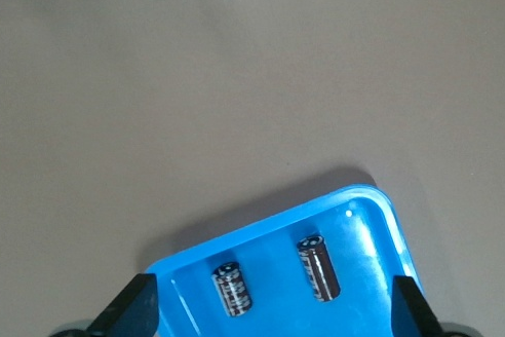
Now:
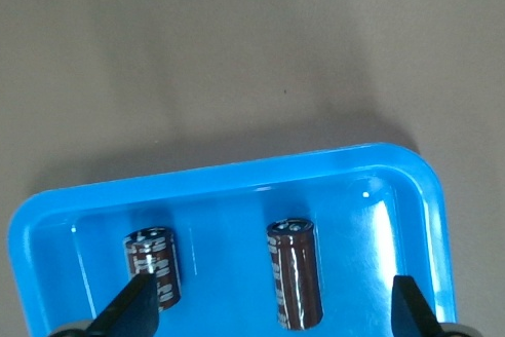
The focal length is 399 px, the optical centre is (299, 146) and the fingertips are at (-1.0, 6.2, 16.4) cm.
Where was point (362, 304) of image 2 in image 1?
[361, 276]
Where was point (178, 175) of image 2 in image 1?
[235, 232]
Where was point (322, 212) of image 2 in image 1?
[325, 228]
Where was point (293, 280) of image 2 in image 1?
[319, 273]
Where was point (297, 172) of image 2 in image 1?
[309, 212]
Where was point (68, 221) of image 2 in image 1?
[170, 276]
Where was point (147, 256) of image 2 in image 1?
[229, 283]
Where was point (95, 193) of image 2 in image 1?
[186, 255]
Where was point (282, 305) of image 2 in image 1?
[316, 289]
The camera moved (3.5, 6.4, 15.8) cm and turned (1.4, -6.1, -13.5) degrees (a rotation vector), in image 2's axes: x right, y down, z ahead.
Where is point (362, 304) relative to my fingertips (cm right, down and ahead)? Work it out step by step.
In image 1: (361, 276)
Lens distortion: small
Corrected for the turn = (361, 276) rotated by (-1.4, 6.1, 13.5) degrees = (371, 306)
Parallax in x = 371 − 362 = 9 px, too small to triangulate
Depth ≈ 26.4 cm
Right of the camera = (x − centre x) × depth ÷ focal length = (362 − 299) × 26.4 ÷ 399 = 4.2 cm
Down from the camera = (y − centre y) × depth ÷ focal length = (304 − 146) × 26.4 ÷ 399 = 10.5 cm
Offset = (right, down, depth) − fingertips = (4.2, 10.5, 26.4) − (-1.0, 6.2, 16.4) = (5.2, 4.3, 10.0) cm
Is that point where the fingertips would close? no
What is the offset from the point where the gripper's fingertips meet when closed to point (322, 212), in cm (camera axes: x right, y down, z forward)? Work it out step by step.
In image 1: (325, 228)
Lens distortion: small
Corrected for the turn = (325, 228) rotated by (-1.4, 6.1, 13.5) degrees = (347, 248)
Parallax in y = 248 − 212 = 36 px
Pixels from centre = 248 − 146 = 102 px
Depth = (focal length × move down − pixels from centre × move ahead) ÷ parallax = (399 × 6.4 − 102 × 15.8) ÷ 36 = (2553.6 − 1611.6) ÷ 36 = 942 ÷ 36 = 26.2 cm
Right of the camera = (x − centre x) × depth ÷ focal length = (322 − 299) × 26.2 ÷ 399 = 1.5 cm
Down from the camera = (y − centre y) × depth ÷ focal length = (212 − 146) × 26.2 ÷ 399 = 4.3 cm
Offset = (right, down, depth) − fingertips = (1.5, 4.3, 26.2) − (-1.0, 6.2, 16.4) = (2.5, -1.9, 9.8) cm
Is that point where the fingertips would close? no
